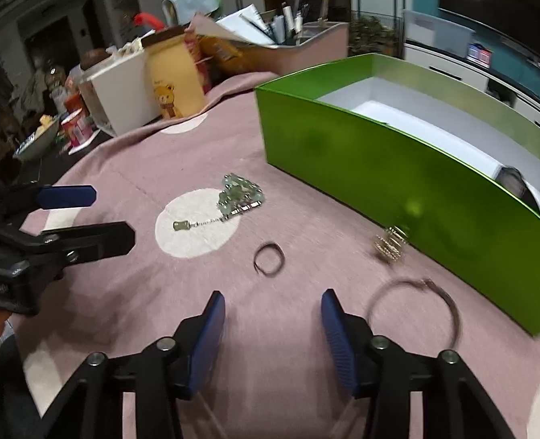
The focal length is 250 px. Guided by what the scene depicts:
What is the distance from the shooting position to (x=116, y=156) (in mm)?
281

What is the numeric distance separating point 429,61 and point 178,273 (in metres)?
1.826

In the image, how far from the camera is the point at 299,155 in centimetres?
18.2

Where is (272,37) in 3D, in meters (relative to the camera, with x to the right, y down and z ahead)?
(0.003, -0.304, 0.331)

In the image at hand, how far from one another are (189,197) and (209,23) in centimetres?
29.9

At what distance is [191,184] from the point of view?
215 millimetres

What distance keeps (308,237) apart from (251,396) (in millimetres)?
105

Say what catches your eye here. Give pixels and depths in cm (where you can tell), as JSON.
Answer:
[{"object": "bangle", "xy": [414, 309]}, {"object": "ring", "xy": [268, 258]}, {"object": "green box", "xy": [417, 181], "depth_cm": 11.7}]

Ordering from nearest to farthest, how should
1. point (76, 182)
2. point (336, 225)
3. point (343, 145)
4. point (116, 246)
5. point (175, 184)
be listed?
point (116, 246)
point (343, 145)
point (336, 225)
point (175, 184)
point (76, 182)

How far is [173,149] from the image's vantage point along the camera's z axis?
0.264m

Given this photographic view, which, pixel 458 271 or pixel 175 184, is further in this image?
pixel 175 184

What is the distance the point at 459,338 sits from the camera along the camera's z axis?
10.1 centimetres

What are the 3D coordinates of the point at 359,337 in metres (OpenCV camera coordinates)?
(0.033, 0.043, 0.080)

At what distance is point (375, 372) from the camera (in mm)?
63

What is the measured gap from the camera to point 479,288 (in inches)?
4.45

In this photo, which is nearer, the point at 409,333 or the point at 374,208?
the point at 409,333

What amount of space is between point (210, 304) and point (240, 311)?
32 millimetres

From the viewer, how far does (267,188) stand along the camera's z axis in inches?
7.85
